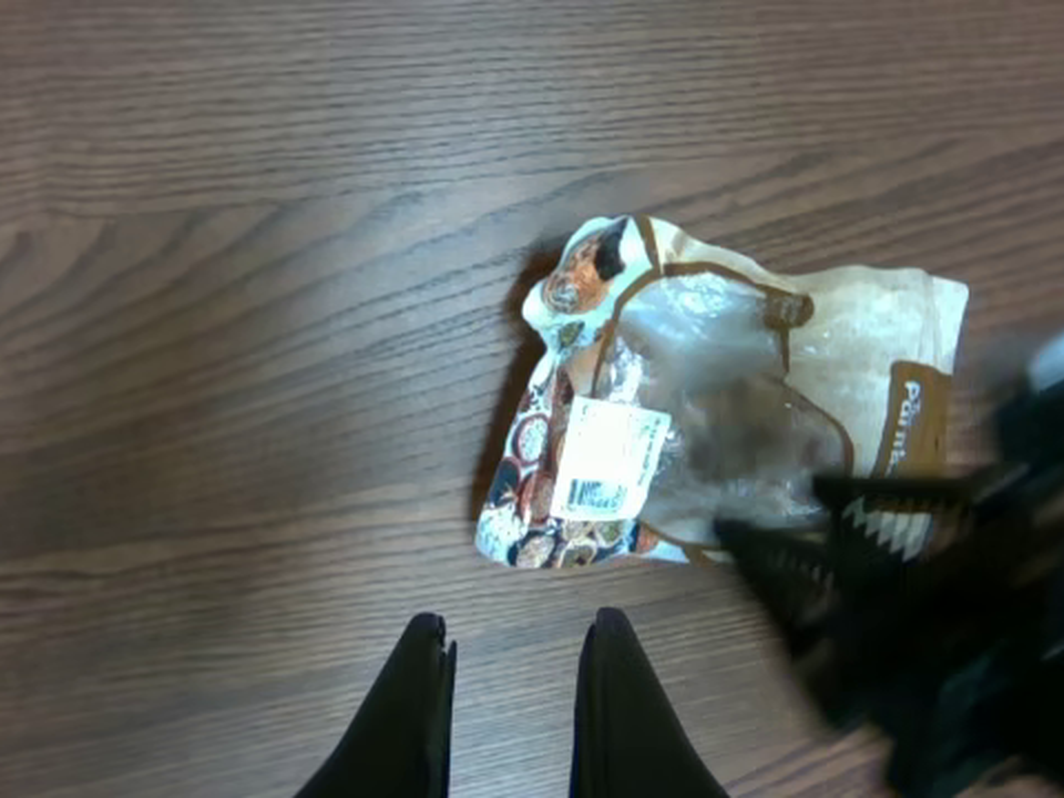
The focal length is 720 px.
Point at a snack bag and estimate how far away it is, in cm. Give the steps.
Pixel: (730, 377)
Edge pixels: (698, 558), (755, 262)
Apparent size = √((755 − 698)² + (558 − 262)²) = 301 px
Physical size ≈ 13.5 cm
Distance = focal length × physical size / apparent size = 720 × 13.5 / 301 = 32.3 cm
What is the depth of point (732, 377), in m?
0.311
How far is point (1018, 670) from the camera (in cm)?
18.5
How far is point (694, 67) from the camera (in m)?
0.308
